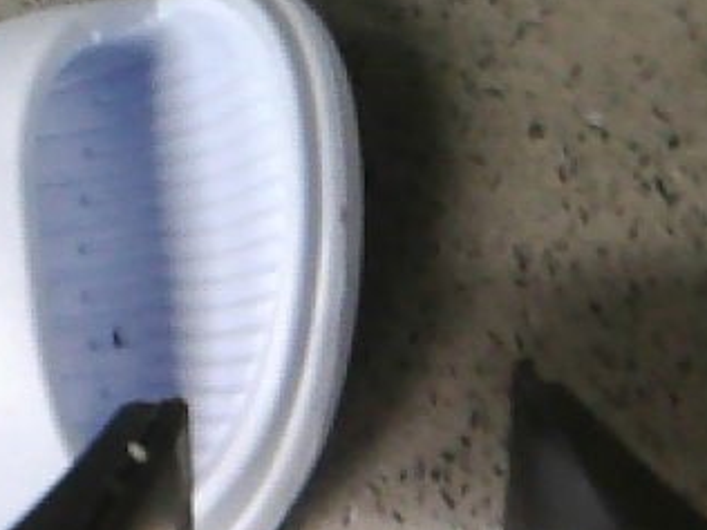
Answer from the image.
- range to point x=486, y=410: 178 millimeters
- viewer distance to point x=683, y=448: 164 millimeters
- point x=683, y=448–point x=88, y=144 distance: 103 millimeters
